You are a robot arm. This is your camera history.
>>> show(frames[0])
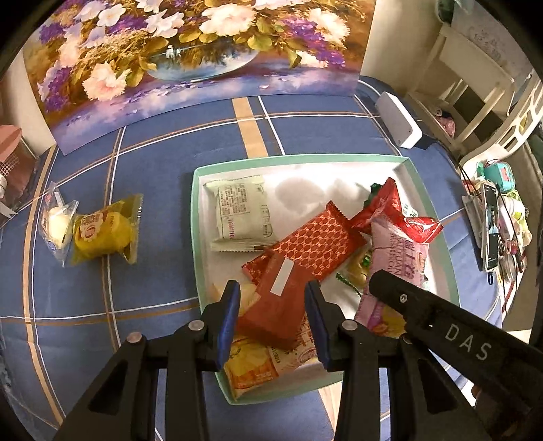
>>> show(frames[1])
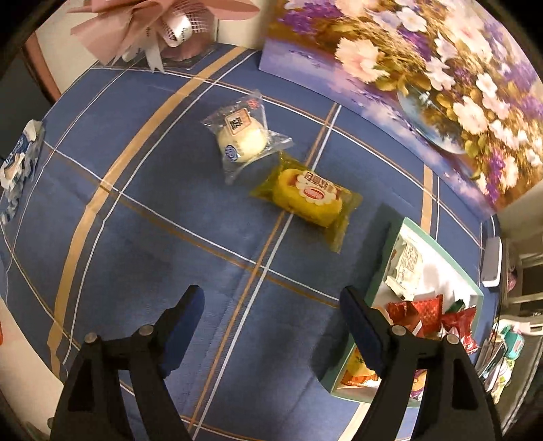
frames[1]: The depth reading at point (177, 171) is 22.5 centimeters.
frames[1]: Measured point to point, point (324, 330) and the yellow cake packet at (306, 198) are 14.6 centimeters apart.
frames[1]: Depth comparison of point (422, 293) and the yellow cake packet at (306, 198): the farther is point (422, 293).
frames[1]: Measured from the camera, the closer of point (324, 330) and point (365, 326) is point (365, 326).
